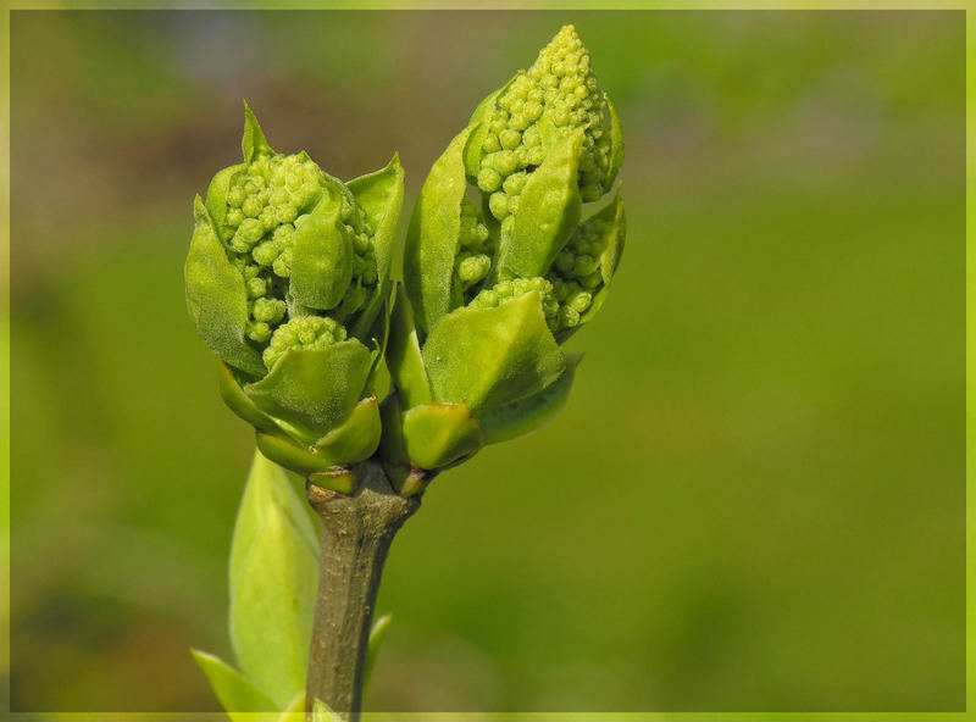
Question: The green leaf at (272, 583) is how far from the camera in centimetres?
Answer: 10.0 cm

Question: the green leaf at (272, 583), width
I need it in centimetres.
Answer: 0.6 cm

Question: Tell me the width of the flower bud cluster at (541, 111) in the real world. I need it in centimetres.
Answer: 0.7 cm

